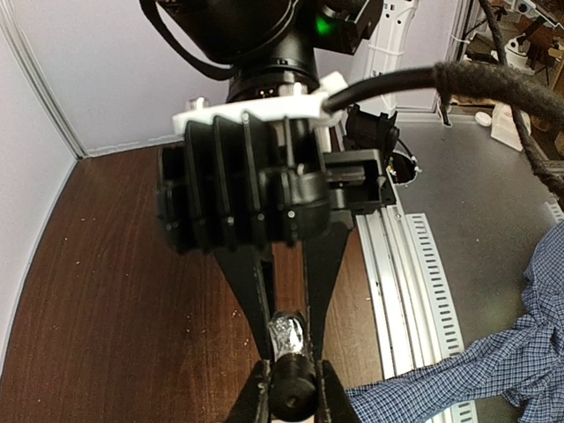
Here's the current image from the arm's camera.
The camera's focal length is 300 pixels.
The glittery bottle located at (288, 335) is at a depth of 4.9 in.
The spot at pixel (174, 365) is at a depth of 14.7 in.
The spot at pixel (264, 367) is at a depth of 3.4 in.
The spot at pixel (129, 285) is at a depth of 17.8 in.
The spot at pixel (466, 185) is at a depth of 20.9 in.
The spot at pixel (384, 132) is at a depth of 17.3 in.
